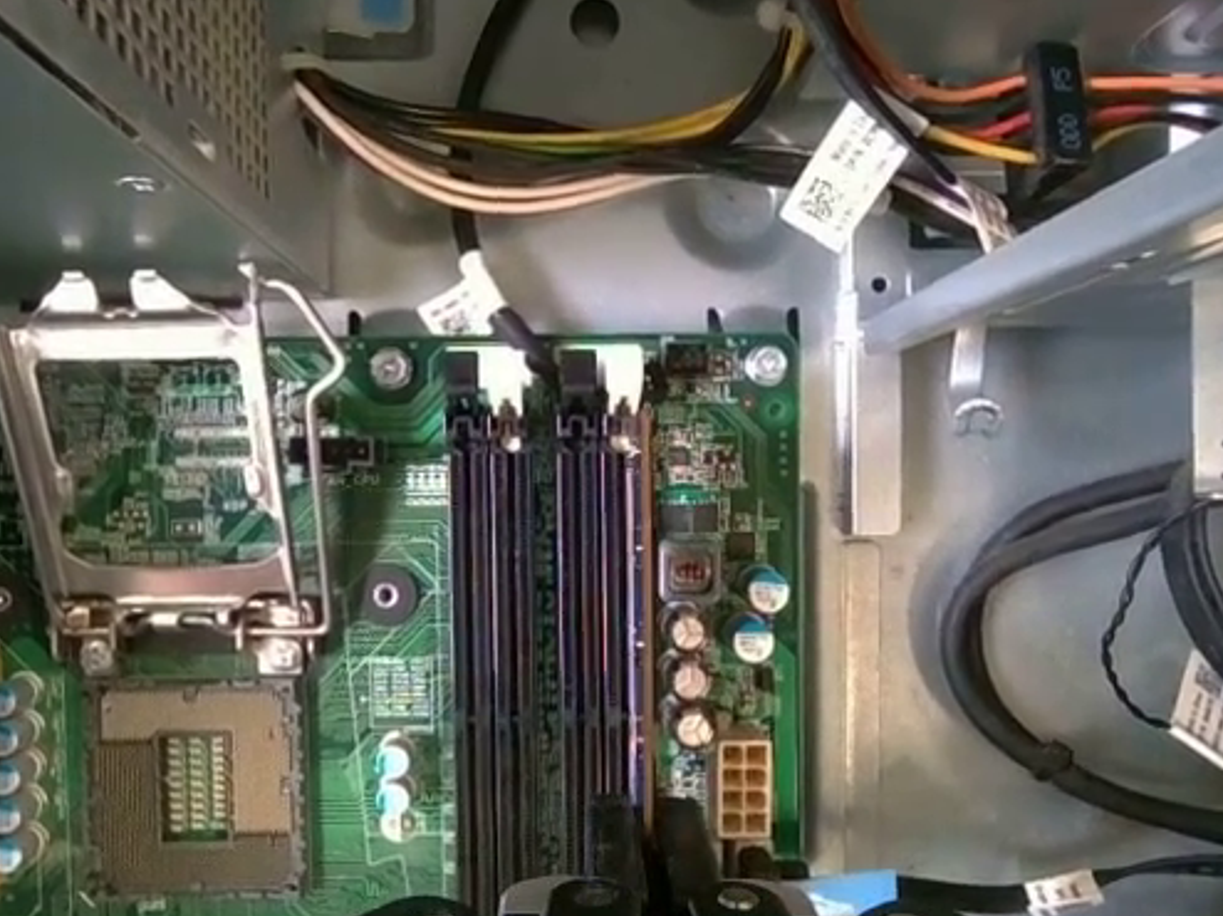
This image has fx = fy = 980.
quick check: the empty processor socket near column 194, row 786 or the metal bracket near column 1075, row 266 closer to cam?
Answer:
The metal bracket is in front.
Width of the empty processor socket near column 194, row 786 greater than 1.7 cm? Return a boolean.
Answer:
True
